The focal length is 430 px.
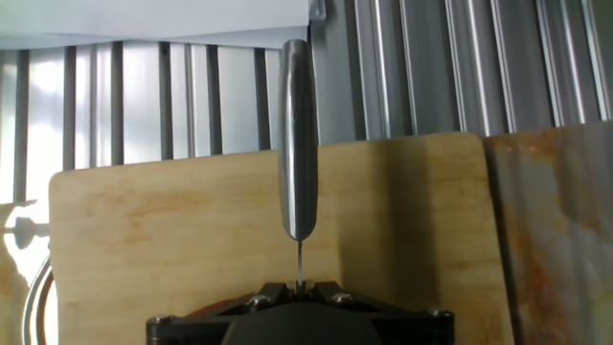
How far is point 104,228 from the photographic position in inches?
12.92

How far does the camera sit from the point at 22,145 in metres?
0.358

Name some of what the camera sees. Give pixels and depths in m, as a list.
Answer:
- board (144, 250): 0.326 m
- knife (298, 144): 0.155 m

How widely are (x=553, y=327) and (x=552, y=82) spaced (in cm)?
19.4

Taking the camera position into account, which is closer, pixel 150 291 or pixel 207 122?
pixel 150 291

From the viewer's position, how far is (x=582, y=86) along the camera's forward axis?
35.9cm

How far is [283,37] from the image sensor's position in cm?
36.3

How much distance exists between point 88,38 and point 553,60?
0.388 meters

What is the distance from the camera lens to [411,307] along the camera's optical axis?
319 mm

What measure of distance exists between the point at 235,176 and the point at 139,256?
9.2 cm

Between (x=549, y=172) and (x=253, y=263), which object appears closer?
(x=253, y=263)

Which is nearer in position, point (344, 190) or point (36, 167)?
point (344, 190)

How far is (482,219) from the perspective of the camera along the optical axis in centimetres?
32.7

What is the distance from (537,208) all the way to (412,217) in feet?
0.340

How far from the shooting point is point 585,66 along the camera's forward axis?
14.24 inches

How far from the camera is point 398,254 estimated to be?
12.76 inches

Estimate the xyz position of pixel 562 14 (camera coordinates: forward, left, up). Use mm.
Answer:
(368, -215, 130)

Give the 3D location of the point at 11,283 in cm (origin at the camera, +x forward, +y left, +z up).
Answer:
(34.0, 23.4, -9.0)
